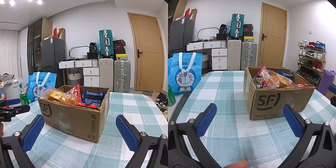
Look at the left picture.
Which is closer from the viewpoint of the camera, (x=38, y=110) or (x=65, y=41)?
(x=38, y=110)

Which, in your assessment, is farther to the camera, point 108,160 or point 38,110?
point 38,110

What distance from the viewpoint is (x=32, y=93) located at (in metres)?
0.63

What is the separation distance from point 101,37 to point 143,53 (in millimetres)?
1161

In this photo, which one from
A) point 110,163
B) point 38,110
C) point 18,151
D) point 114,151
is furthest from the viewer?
point 38,110

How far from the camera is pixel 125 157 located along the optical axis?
12.6cm

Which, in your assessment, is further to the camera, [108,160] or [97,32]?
[97,32]

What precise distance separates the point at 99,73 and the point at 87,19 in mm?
1681

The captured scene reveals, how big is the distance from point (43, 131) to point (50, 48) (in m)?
2.21

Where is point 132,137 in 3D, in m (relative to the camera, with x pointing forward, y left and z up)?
(0.061, -0.047, -0.049)

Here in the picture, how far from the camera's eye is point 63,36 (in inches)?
90.73

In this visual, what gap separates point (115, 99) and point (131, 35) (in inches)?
84.36

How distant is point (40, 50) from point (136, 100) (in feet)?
8.76

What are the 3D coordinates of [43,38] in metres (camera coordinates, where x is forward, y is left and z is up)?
(2.140, 1.175, 1.406)

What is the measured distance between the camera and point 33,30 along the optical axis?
6.953 ft

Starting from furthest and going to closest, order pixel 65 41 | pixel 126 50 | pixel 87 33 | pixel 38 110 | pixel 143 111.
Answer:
pixel 65 41 > pixel 87 33 > pixel 126 50 > pixel 38 110 > pixel 143 111

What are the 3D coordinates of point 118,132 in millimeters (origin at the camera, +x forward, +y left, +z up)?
(218, -107, -144)

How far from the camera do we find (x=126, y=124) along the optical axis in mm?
80

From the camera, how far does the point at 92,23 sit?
6.520ft

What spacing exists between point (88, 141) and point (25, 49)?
3.34 metres

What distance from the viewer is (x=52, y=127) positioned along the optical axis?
24.9cm

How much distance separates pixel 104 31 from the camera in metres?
1.58

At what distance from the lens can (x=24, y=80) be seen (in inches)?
108.92
